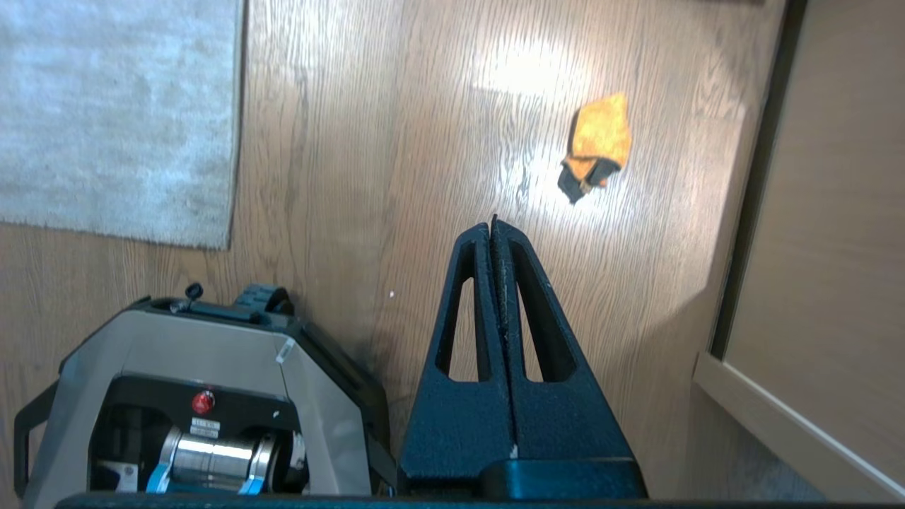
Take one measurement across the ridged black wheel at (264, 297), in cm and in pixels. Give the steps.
Physical size ≈ 8.4 cm
Edges: (241, 295), (290, 301)
Apparent size = √((290 − 241)² + (301 − 295)²) = 49 px
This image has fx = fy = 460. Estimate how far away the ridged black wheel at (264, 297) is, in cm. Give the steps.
Depth = focal length × physical size / apparent size = 460 × 8.4 / 49 = 78.9 cm
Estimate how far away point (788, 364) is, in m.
0.64
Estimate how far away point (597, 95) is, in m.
0.78
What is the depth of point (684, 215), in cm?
80.7
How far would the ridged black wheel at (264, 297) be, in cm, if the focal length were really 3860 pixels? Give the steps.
Depth = focal length × physical size / apparent size = 3860 × 8.4 / 49 = 661.7 cm
